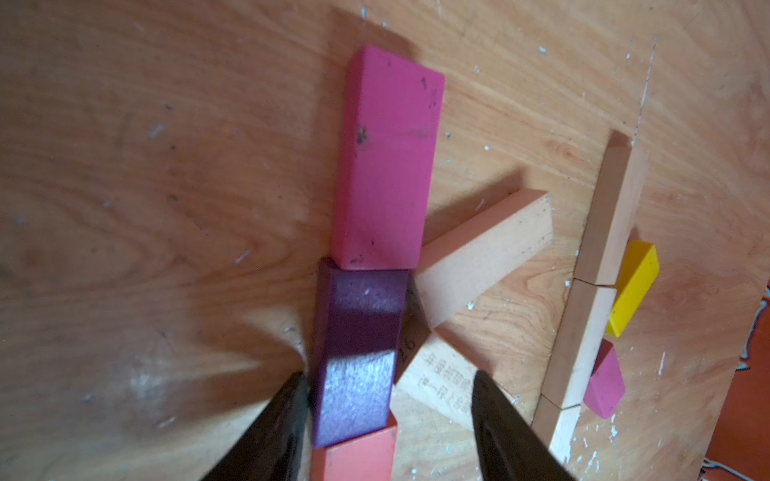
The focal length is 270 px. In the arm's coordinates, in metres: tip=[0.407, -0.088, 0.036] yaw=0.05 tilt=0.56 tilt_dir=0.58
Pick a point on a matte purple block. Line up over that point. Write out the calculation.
Matte purple block: pixel (357, 334)
Where the gripper would land: (384, 377)
Offset right in the image ≈ -0.010 m
Offset up in the image ≈ 0.019 m
Image right, in the arm's axes = (cos(yaw), sin(yaw)) = (cos(0.05), sin(0.05)) = (0.999, 0.050)
Image up, in the arm's axes = (-sin(yaw), cos(yaw)) = (-0.050, 0.999)
Move = offset right × image right + offset up × image up = -0.010 × (0.999, 0.050) + 0.019 × (-0.050, 0.999) = (-0.011, 0.018) m
New position = tip + move = (0.407, -0.088) + (-0.011, 0.018) = (0.396, -0.070) m
Length of the move = √((-0.011)² + 0.018²) = 0.021 m
Lined up already (within 0.02 m)? 0.021 ≥ 0.02, so no
